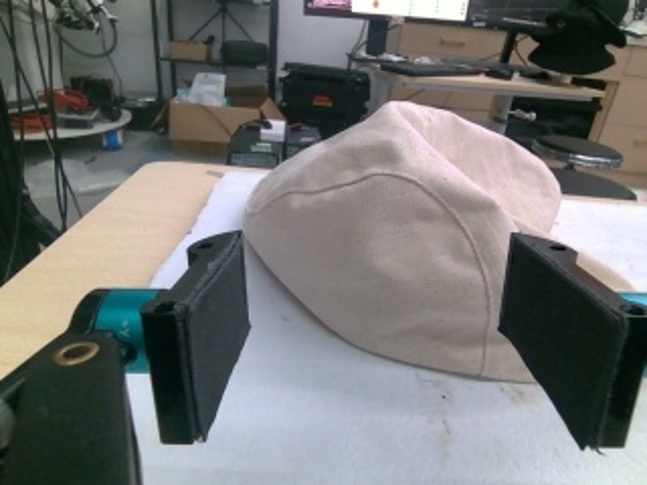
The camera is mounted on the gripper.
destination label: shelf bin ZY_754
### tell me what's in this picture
a beige fabric cap sits on a white-covered table between two black gripper jaws, with a cluttered workshop or lab behind it.

### depth from camera for the cap at 411,233
It's about 6.7 inches away.

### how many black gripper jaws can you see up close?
there are two gripper jaws.

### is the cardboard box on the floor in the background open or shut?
open

### What is the direct line distance between point 185,399 and the cap at 411,233?
About 4.6 inches apart.

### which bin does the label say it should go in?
shelf bin ZY_754

